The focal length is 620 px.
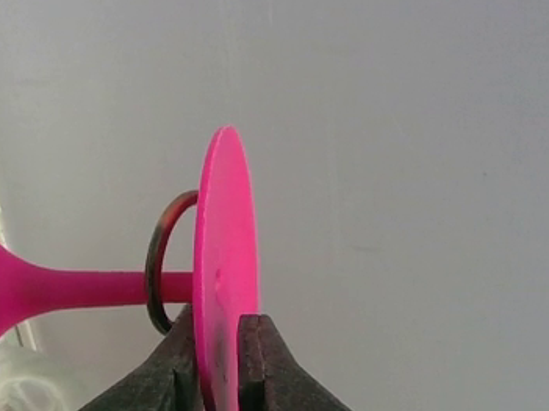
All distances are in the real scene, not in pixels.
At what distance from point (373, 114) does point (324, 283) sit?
137 mm

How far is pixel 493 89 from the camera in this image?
15.54 inches

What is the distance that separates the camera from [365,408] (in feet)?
1.669

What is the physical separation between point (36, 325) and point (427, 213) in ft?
1.269

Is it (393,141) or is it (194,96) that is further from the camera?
(194,96)

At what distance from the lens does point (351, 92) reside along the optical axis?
42.3 centimetres

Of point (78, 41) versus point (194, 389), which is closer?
point (194, 389)

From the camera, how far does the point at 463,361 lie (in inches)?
18.34

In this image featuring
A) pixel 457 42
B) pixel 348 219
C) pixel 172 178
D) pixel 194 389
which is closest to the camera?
pixel 194 389

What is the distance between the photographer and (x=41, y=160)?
519mm

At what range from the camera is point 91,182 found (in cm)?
51.3

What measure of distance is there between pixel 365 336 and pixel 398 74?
204mm

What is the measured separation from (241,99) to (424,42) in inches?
5.16

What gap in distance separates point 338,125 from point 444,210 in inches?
3.69

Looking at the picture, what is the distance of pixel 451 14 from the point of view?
15.26 inches

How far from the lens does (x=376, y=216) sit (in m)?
0.448

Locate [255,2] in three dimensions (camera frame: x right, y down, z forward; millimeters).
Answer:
(-13, -136, 422)

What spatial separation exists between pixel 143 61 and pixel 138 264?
173 millimetres

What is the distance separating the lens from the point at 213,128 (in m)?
0.464

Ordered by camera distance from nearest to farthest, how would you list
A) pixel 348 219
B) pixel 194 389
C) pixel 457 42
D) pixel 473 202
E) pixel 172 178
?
pixel 194 389, pixel 457 42, pixel 473 202, pixel 348 219, pixel 172 178

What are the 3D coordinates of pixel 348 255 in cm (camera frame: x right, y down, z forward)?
(5.5, 3.8, 46.6)

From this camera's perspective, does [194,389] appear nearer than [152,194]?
Yes

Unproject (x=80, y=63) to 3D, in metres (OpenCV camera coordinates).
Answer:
(-0.150, -0.110, 0.477)
